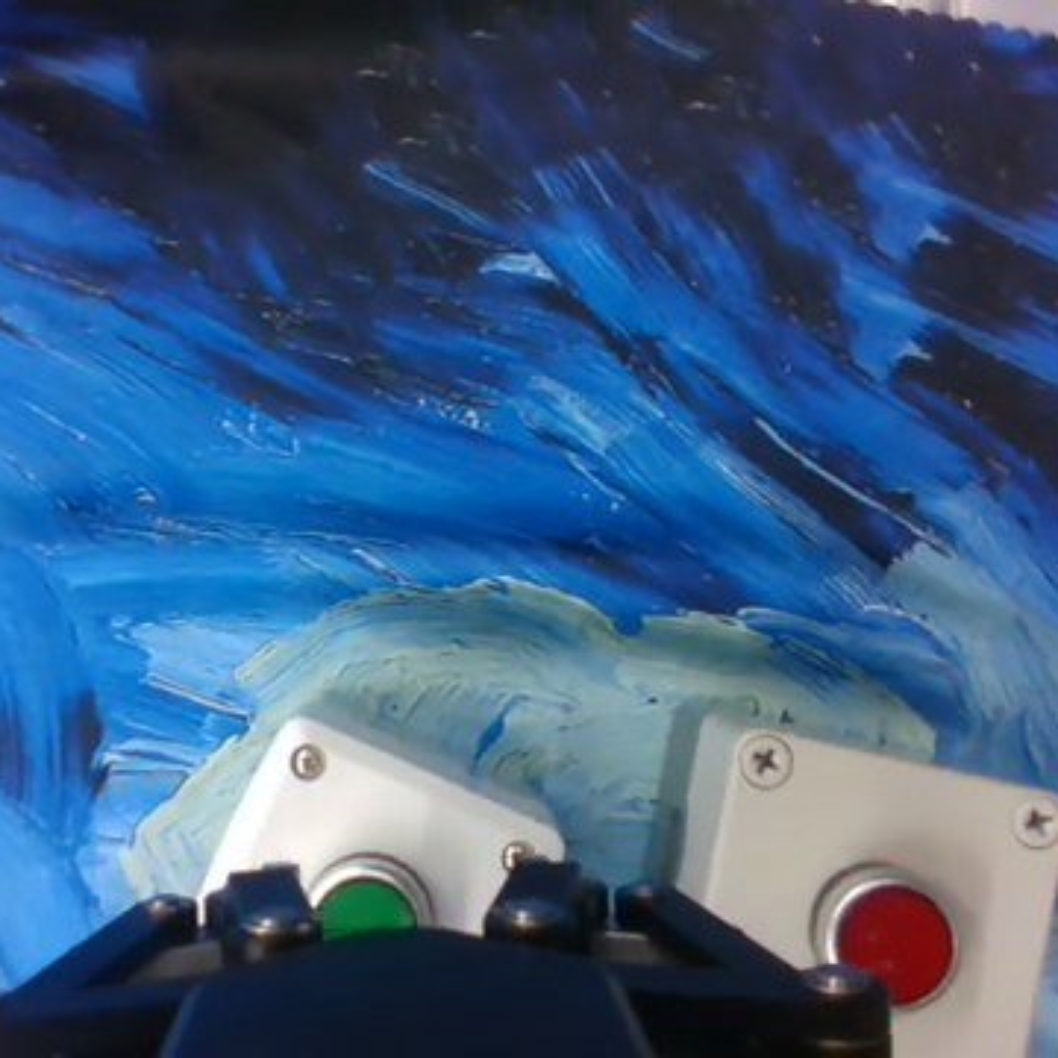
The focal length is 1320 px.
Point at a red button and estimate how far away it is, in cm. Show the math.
Location: (891, 927)
Edges: (849, 903), (948, 976)
Span in the image = sqrt((948 - 849)^2 + (976 - 903)^2) = 123 px
True span ≈ 2.4 cm
Distance = focal length * true span / span in the image = 1320 * 2.4 / 123 = 25.8 cm
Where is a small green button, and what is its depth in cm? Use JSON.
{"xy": [354, 897], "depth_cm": 28.0}
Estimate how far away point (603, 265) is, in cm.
37.0
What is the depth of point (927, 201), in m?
0.372
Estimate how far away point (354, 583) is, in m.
0.363
